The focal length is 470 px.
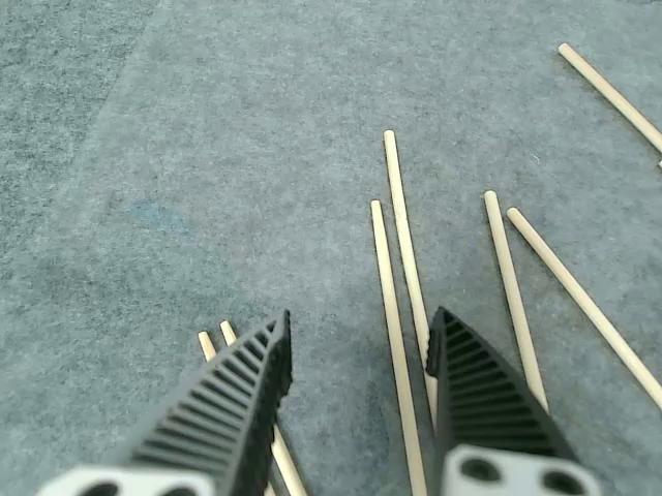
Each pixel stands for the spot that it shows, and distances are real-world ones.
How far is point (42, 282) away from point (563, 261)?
0.244 metres

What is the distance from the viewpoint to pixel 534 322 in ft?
0.698

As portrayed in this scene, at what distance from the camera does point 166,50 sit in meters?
0.271

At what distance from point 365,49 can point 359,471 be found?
0.733 ft

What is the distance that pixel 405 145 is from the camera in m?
0.249

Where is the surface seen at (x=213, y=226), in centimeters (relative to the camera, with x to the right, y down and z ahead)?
(-5.6, -1.1, 22.8)

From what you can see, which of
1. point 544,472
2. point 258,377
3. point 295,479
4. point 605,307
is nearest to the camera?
point 544,472

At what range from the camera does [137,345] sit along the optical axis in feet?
0.675

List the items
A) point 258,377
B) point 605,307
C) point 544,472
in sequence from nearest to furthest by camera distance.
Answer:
point 544,472 → point 258,377 → point 605,307

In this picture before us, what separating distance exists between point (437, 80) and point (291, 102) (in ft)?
0.275

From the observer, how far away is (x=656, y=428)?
0.643ft

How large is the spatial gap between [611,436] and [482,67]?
20.0cm

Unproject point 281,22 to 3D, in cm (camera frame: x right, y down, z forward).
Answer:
(-2.8, -13.6, 28.1)

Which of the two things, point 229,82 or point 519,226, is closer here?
point 519,226

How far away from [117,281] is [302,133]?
0.118 m

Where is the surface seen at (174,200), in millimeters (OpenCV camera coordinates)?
(-77, -24, 233)

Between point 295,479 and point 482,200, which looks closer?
point 295,479

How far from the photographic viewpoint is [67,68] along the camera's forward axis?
265 mm

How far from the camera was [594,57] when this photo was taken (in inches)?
10.82

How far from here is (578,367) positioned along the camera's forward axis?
205 mm

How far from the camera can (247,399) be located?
3.73 inches

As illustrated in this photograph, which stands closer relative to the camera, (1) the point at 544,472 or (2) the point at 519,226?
(1) the point at 544,472

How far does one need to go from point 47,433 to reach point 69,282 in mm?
65
